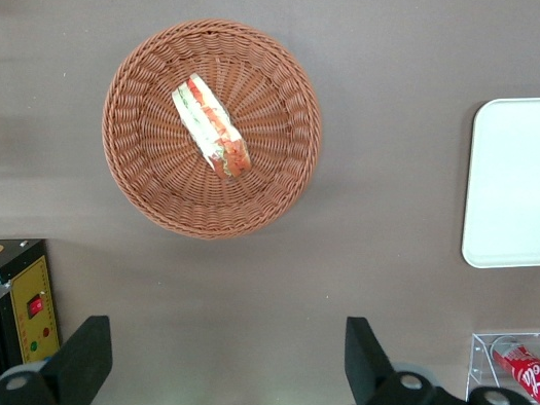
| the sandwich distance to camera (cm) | 48.3 |
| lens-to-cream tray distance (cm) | 62.8 |
